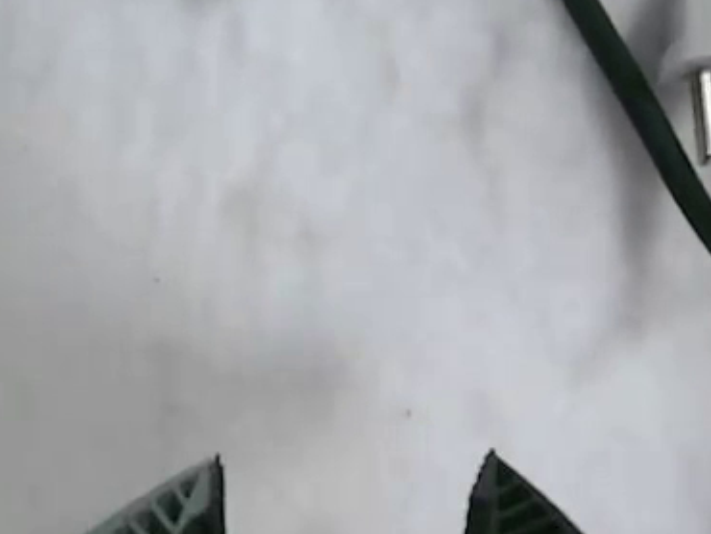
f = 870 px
Input: camera to point (241, 79) distance pls
Report lengths in cm. Tell me briefly.
Output: Maybe 15.7 centimeters.
Input: Next, the distance between point (656, 246) and point (114, 47). Report lengths in cm. Tell me briefly.
Output: I get 10.1 centimeters.
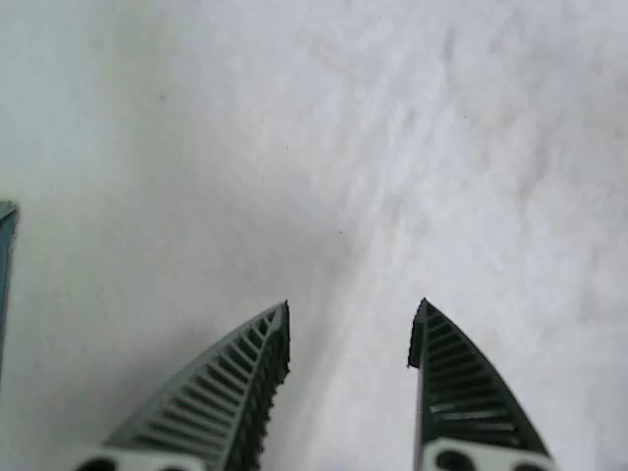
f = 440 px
Input: camera to point (291, 79) distance pls
Report lengths in cm. Tell me briefly.
Output: Maybe 16.1 centimeters.
Input: Next, the distance between point (181, 59) and point (276, 276). Report lengths in cm. Tell me briefly.
Output: I get 8.9 centimeters.
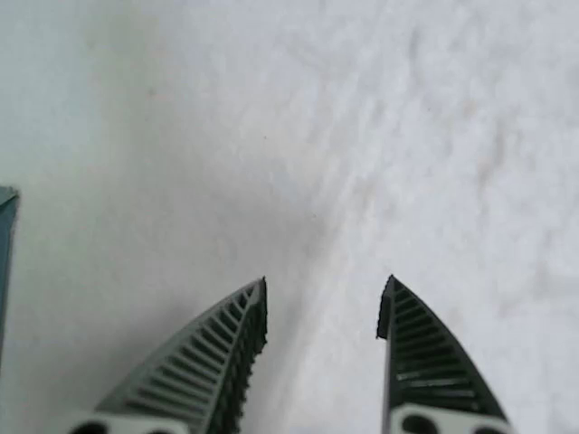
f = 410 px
Input: camera to point (349, 295) distance pls
Report lengths in cm. Tell me briefly.
Output: Maybe 15.4 centimeters.
Input: Next, the distance between point (548, 360) and point (45, 145). Report lengths in cm. Tell me briefly.
Output: I get 21.4 centimeters.
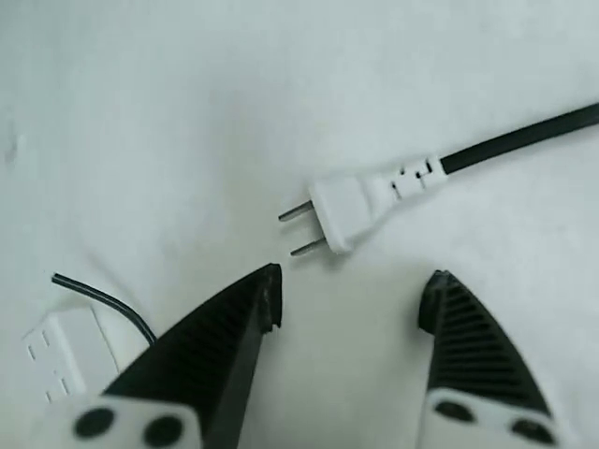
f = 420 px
Input: camera to point (217, 390) distance pls
Report lengths in cm. Tell me briefly.
Output: Maybe 8.4 centimeters.
Input: Next, the distance between point (218, 207) and point (77, 287). Report lengths in cm. Tell me briefly.
Output: I get 8.4 centimeters.
